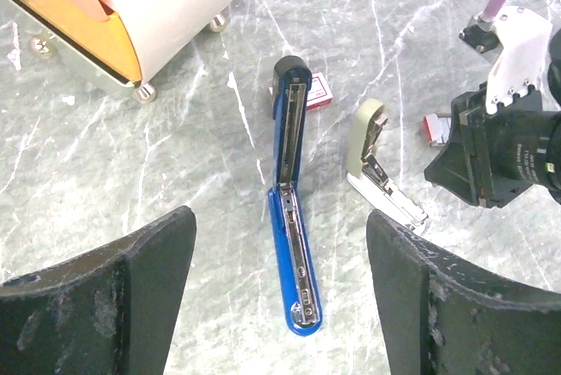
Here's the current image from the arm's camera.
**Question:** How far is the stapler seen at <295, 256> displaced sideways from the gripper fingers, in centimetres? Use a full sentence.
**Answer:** Seen from the wrist camera, the stapler seen at <295, 256> is offset from the fingertips by 0.7 centimetres right.

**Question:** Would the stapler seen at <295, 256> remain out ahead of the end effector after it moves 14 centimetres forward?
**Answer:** No

